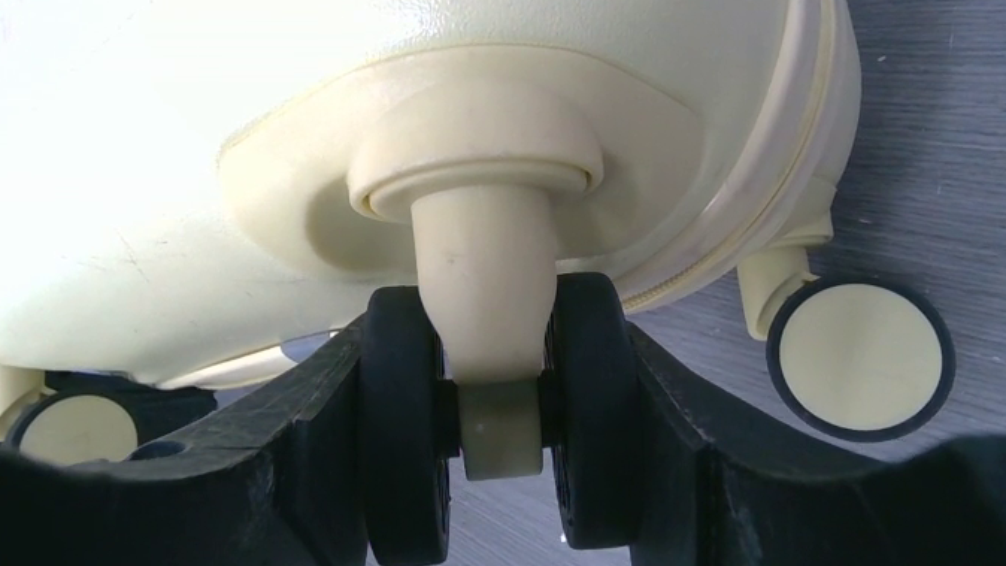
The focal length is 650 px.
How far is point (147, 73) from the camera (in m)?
0.139
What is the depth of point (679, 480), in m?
0.089
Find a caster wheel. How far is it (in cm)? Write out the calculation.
Position in the image: (861, 354)
Opposite edges: (861, 280), (861, 441)
Apparent span = 441 − 280 = 161 px
Real span ≈ 5.1 cm
Distance from the camera = focal length × real span ÷ apparent span = 650 × 5.1 ÷ 161 = 20.6 cm
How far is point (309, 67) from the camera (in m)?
0.114
